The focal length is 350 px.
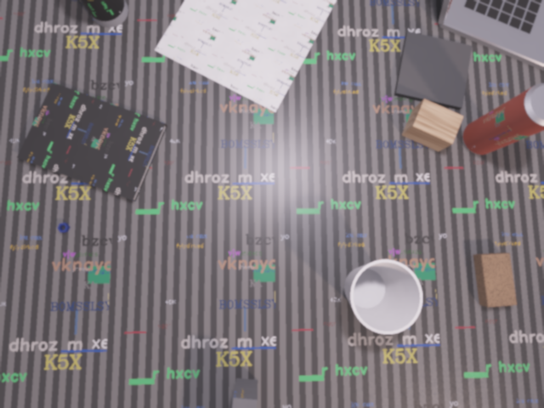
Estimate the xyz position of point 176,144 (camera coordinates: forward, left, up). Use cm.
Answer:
(52.0, 14.3, 8.8)

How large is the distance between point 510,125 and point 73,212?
599 mm

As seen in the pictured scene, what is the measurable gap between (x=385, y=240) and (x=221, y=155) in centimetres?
27.4

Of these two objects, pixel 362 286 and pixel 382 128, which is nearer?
pixel 362 286

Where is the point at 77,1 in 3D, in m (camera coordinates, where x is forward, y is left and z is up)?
(0.542, 0.302, 0.316)

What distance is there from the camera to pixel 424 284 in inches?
19.95

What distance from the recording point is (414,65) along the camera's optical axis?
1.762 feet

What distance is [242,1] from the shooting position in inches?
21.68

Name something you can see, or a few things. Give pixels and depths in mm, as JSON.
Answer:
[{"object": "can", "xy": [507, 122], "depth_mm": 437}, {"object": "tile", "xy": [433, 70], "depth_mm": 537}, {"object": "box", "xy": [495, 280], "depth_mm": 490}, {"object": "cup", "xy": [384, 296], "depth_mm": 497}]

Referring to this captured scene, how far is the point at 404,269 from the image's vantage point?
42.6cm

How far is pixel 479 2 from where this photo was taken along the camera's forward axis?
21.68 inches

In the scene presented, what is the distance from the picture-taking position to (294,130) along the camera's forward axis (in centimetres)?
52.8

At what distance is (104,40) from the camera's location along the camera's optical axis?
1.758ft

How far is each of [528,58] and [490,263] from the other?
32.7 centimetres

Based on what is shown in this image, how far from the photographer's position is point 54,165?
1.636 ft

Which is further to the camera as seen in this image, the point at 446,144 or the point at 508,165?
the point at 508,165

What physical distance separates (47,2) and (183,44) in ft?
0.73
